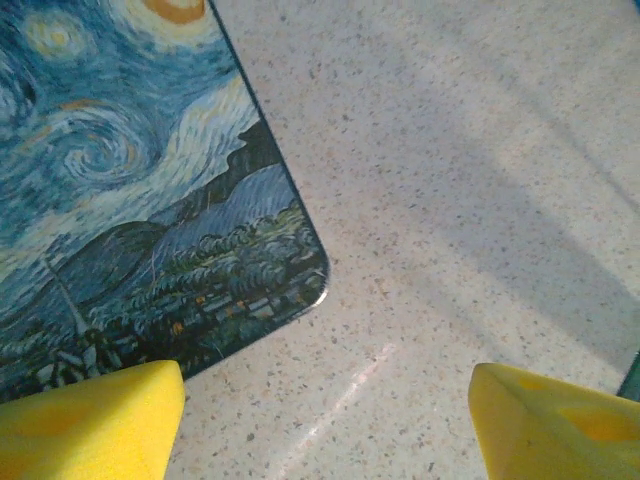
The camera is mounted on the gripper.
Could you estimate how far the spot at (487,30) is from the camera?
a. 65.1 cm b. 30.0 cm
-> b
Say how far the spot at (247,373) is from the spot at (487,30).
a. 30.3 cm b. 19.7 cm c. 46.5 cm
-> a
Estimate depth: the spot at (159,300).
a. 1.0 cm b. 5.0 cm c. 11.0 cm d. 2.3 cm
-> c
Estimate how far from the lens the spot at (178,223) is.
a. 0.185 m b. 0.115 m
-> b
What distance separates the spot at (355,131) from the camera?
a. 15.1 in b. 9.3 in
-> b
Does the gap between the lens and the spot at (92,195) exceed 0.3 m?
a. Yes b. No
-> b
